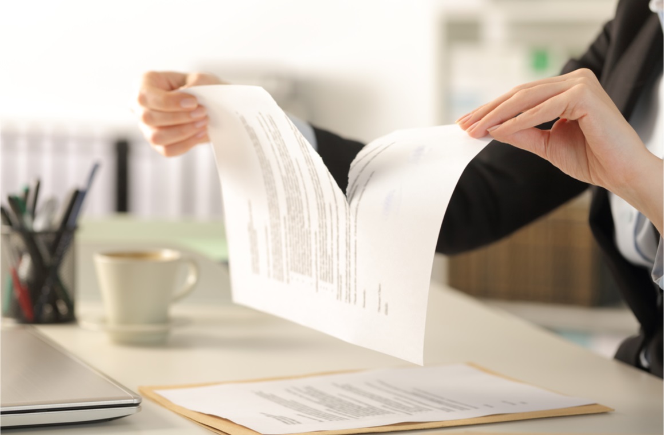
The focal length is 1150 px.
longest extent of the saucer at (133, 330) - 109mm
the white coffee mug at (142, 291) breadth - 106mm
estimated depth of the white coffee mug at (142, 291) - 1150mm
